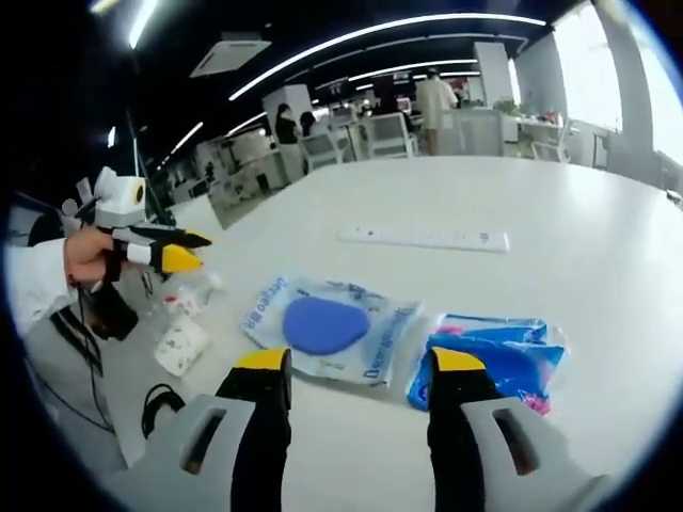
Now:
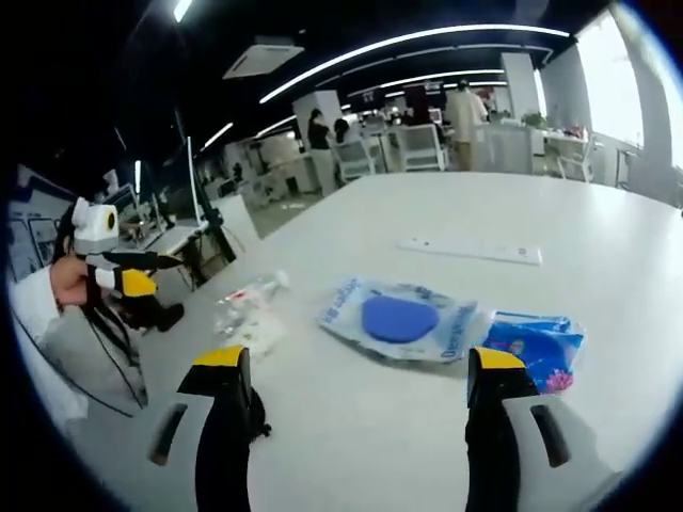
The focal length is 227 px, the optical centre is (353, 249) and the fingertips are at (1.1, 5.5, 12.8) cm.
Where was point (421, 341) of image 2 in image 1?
[344, 353]
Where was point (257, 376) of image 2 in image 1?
[187, 385]
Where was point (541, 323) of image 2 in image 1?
[507, 329]
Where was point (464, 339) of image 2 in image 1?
[392, 355]
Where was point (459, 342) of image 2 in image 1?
[385, 359]
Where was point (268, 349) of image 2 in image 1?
[195, 357]
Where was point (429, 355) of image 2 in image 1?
[348, 374]
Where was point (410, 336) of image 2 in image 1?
[332, 347]
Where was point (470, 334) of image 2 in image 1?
[401, 347]
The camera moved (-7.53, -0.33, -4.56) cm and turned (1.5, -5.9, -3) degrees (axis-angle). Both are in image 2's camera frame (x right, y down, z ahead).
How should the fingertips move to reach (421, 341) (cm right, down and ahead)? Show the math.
Match in image 1: (344, 353)
Lens distortion: too large to triangulate
Estimated depth ≈ 25.0 cm
Right of the camera ≈ 8.2 cm
Down from the camera ≈ 11.3 cm
From the fingertips = (right, down, depth) - fingertips = (8.2, 11.3, 25.0) - (1.1, 5.5, 12.8) = (7.1, 5.8, 12.2) cm
Would closing now pinch that exact spot? no
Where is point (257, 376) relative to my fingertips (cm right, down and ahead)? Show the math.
Match in image 1: (187, 385)
Lens distortion: too large to triangulate
Estimated depth ≈ 26.2 cm
Right of the camera ≈ -13.6 cm
Down from the camera ≈ 18.0 cm
From the fingertips = (right, down, depth) - fingertips = (-13.6, 18.0, 26.2) - (1.1, 5.5, 12.8) = (-14.7, 12.5, 13.4) cm
Would closing now pinch that exact spot? no
